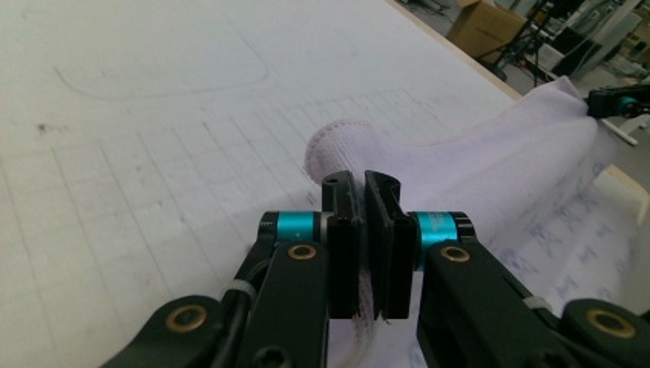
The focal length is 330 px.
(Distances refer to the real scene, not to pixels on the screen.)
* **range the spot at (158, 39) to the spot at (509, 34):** 282 cm.
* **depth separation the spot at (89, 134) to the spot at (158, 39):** 8 cm.
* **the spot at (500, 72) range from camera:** 250 cm.
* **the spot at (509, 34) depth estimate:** 244 cm.
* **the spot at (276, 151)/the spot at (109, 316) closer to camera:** The spot at (109, 316).
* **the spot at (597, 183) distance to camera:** 37 cm.
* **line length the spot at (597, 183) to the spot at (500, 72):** 251 cm.
